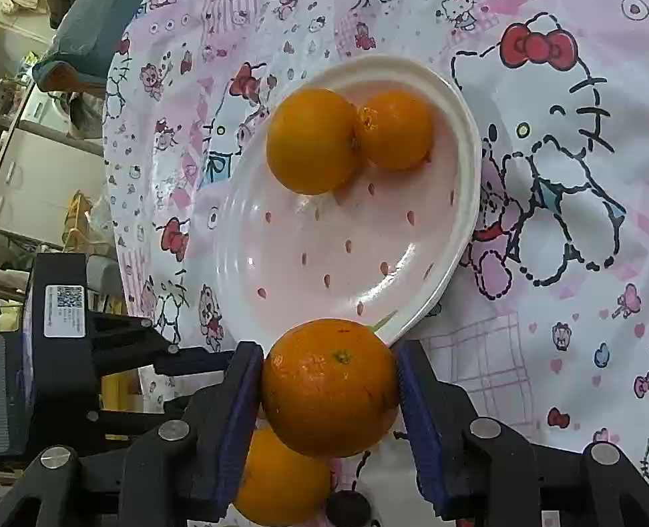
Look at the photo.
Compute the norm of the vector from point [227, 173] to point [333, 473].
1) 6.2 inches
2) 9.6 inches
2
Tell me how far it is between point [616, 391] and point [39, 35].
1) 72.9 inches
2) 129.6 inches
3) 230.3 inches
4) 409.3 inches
2
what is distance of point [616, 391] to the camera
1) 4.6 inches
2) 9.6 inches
1
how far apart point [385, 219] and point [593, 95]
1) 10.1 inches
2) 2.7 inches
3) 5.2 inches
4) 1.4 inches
3
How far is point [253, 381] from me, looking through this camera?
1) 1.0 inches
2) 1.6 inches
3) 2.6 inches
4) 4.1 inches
4
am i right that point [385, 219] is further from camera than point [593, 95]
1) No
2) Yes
2
